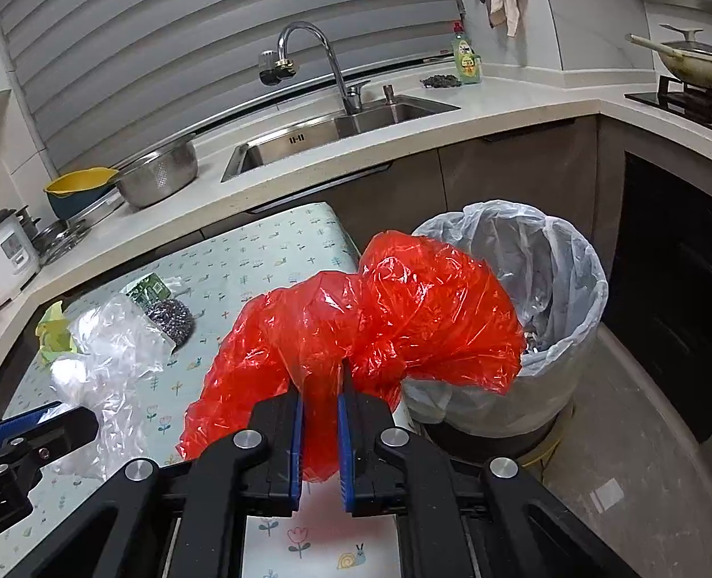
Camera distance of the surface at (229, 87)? Roughly 99.1 centimetres.
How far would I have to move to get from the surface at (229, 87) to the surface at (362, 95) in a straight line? Roughly 44.9 centimetres.
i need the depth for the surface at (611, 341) Roughly 96.1 centimetres.
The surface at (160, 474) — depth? Roughly 6.2 centimetres.
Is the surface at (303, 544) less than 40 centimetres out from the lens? Yes.
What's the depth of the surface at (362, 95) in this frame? Roughly 103.3 centimetres.
